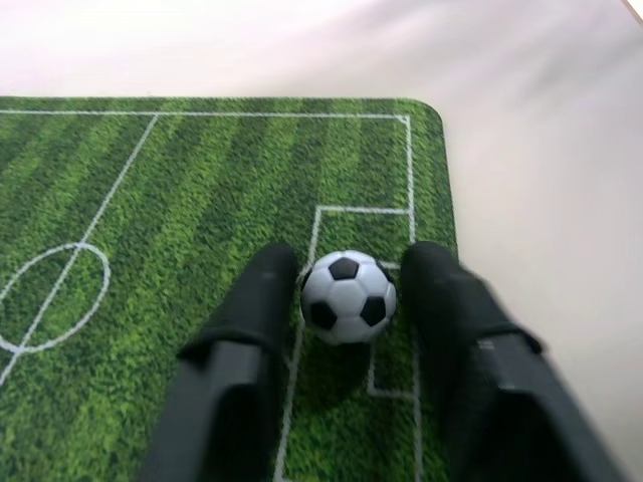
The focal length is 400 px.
The true width of the soccer ball at [347, 288] is 21 millimetres.
